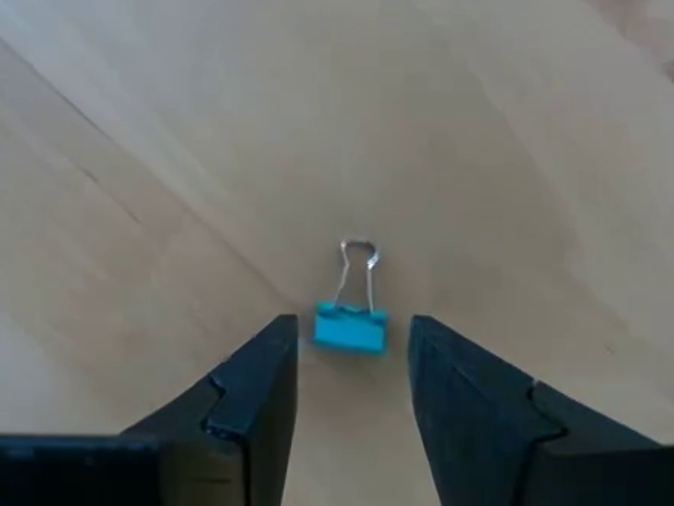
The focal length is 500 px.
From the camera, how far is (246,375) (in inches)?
2.86

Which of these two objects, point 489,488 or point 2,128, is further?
point 2,128

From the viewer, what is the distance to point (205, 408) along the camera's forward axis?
6.2cm

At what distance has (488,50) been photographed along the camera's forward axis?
0.12m

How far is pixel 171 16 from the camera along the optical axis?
118 millimetres

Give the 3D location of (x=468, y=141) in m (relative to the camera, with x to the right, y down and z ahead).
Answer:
(0.031, -0.027, 0.122)

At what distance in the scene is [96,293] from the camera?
12.0 centimetres

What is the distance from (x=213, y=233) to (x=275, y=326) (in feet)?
0.12

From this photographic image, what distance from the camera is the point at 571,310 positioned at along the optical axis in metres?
0.12

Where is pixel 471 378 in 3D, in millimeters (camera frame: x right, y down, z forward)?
(20, 19, 77)

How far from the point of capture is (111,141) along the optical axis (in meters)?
0.12

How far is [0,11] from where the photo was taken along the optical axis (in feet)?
0.38

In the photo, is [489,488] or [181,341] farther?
[181,341]

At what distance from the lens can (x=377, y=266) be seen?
12.3 cm

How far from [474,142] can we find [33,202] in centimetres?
10.9

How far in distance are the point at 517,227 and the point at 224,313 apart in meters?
0.07

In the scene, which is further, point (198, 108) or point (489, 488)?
point (198, 108)

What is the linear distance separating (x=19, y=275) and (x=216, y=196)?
0.05m

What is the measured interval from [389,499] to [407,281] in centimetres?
5.5

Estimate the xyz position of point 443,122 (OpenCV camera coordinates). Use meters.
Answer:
(0.025, -0.031, 0.122)

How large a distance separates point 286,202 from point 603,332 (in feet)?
0.28
